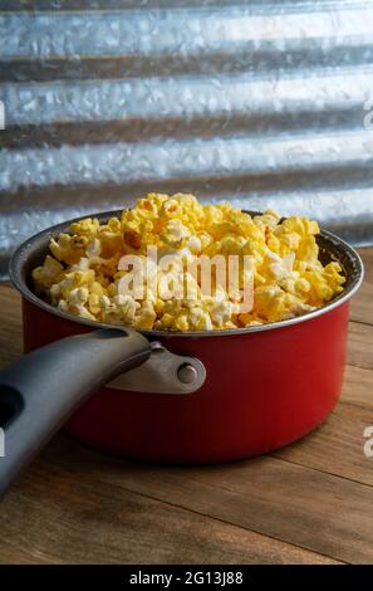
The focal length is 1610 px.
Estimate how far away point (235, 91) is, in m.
1.042
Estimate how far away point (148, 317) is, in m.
0.756
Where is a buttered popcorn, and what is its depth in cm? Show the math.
Location: (189, 237)
Edges: (33, 272), (339, 267)
Span in the image = √((339 − 33)² + (272 − 267)²) = 306 px
Physical span ≈ 15.1 cm
Depth = focal length × physical span ÷ span in the image = 1610 × 15.1 ÷ 306 = 79.4 cm
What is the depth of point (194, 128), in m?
1.041
